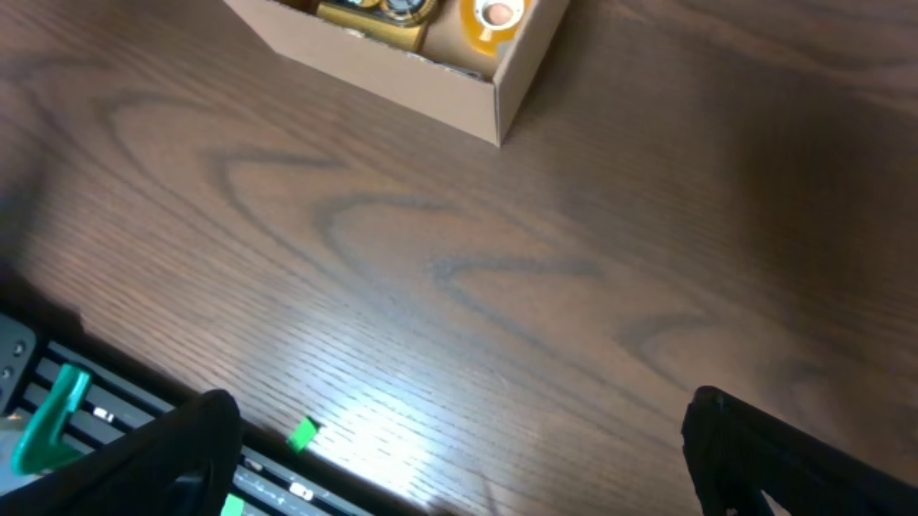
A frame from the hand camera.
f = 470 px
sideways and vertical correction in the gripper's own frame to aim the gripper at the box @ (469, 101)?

7 mm to the right, 41 mm up

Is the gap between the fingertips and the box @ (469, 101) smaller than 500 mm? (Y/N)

Y

